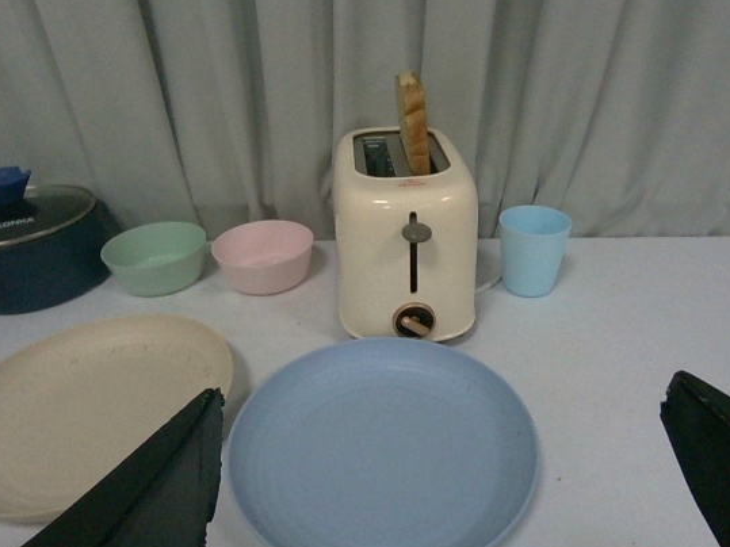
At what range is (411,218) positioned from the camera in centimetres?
45.5

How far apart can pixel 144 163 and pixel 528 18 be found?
47.5 cm

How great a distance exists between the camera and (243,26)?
0.580 meters

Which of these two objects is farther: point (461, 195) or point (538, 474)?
point (461, 195)

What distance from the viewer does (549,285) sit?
1.939 feet

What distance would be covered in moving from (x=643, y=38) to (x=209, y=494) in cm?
63.8

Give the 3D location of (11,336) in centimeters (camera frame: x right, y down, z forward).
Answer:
(-37.3, 6.7, 57.3)

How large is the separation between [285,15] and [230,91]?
105mm

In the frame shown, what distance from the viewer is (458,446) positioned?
0.411 metres

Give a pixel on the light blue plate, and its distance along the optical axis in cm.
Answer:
[385, 455], 40.8 cm

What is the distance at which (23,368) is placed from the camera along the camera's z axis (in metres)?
0.494

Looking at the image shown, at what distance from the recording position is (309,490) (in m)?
0.383

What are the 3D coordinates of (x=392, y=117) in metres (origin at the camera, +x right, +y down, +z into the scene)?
(0.032, -0.181, 0.622)

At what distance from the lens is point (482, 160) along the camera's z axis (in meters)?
0.645

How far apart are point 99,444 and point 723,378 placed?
1.768ft

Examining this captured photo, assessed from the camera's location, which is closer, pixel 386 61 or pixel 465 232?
pixel 465 232

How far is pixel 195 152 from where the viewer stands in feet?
2.162

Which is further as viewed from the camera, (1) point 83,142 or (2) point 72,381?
(1) point 83,142
